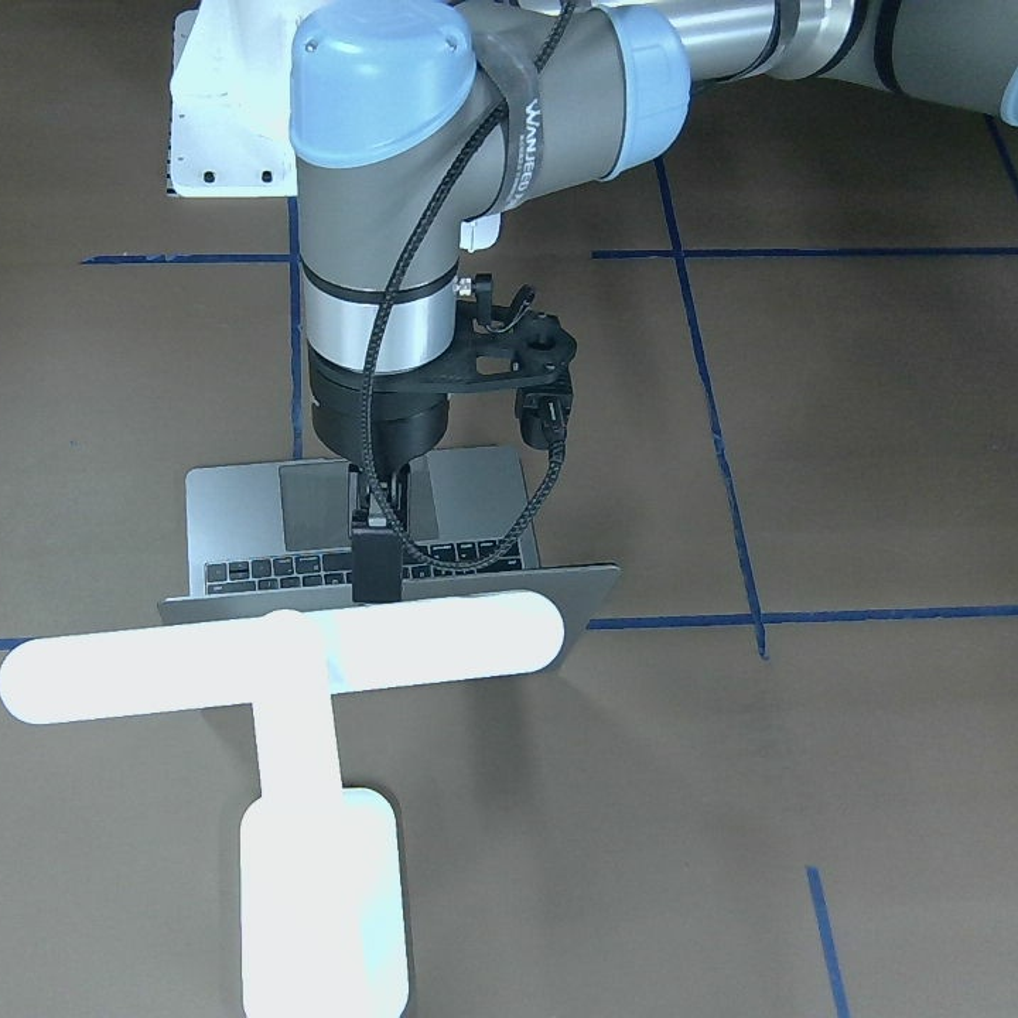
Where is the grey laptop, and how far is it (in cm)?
(272, 537), 86.1 cm
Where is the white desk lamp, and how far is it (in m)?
(325, 866), 0.435 m
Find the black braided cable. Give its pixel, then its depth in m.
(365, 392), 0.483 m
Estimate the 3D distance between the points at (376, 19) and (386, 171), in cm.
5.9
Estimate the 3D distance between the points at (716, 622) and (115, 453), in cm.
56.0
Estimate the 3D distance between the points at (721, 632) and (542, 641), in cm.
43.3
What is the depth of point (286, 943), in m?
0.424
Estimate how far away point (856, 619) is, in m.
0.860
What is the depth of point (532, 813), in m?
0.784
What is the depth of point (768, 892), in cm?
76.0
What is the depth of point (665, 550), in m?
0.883
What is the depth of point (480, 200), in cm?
43.3
